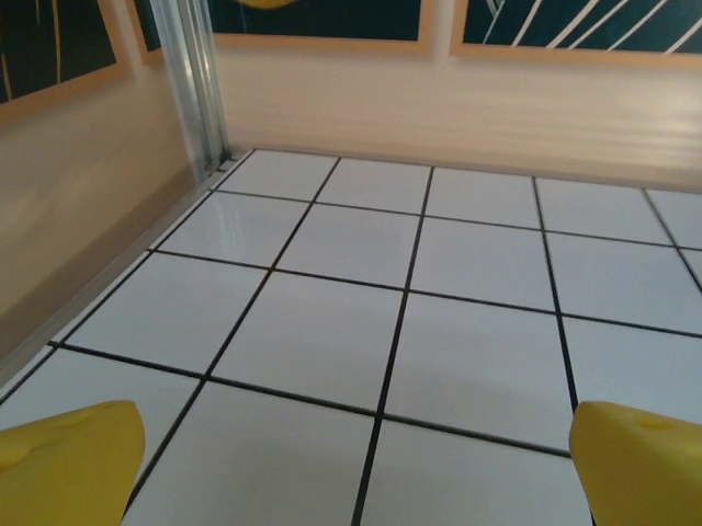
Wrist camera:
**As seen in the photo, which lies farther from the camera: pixel (54, 475) or pixel (46, 386)?**
I think pixel (46, 386).

**Depth estimate for pixel (70, 306), please. Measure in inches. A rough figure will do.**
It's 11 inches away.

**From where this photo was taken, how far away is pixel (599, 122) in inches? A rough figure will do.**
Roughly 16 inches from the viewpoint.

**From where the camera stands, is pixel (32, 286) or pixel (370, 460) closer?**
The nearer one is pixel (370, 460).

